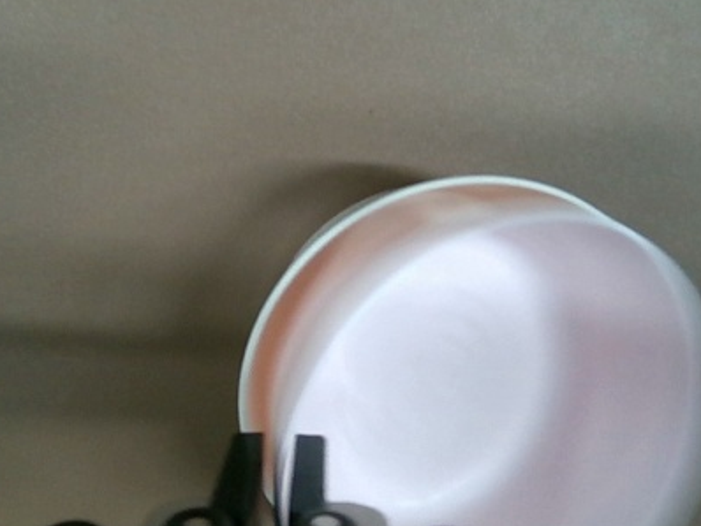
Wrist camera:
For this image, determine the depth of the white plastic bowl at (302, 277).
About 181 millimetres from the camera.

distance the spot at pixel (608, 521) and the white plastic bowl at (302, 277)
I'd say 112 millimetres.

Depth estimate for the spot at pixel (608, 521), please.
The depth is 198 millimetres.

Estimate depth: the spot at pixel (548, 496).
The spot at pixel (548, 496) sits about 204 millimetres away.

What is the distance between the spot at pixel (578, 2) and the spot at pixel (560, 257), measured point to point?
Looks like 75 millimetres.

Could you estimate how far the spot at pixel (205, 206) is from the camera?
197 millimetres, roughly.

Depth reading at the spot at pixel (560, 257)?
Looks like 191 millimetres.

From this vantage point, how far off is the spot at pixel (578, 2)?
I'd say 199 millimetres.

